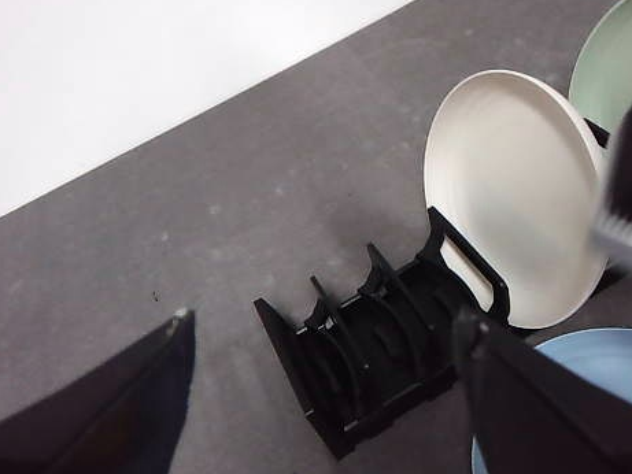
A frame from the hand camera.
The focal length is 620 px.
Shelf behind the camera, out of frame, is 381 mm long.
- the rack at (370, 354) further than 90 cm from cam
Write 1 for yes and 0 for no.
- 0
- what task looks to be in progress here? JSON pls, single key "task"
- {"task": "probably putting dishes into a rack or taking them out"}
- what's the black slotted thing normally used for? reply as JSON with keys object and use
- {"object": "black slotted rack", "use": "holding plates or dishes upright"}
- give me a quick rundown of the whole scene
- A black slotted rack sits on a dark grey surface, with a cream round dish tilted up beside it. Parts of a pale green dish and a light blue one show at the right edge. The top-left corner is plain white, and dark blurry gripper parts intrude at the bottom.
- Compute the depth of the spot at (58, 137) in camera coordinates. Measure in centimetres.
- Roughly 81.3 cm.
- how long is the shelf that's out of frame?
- 381 mm
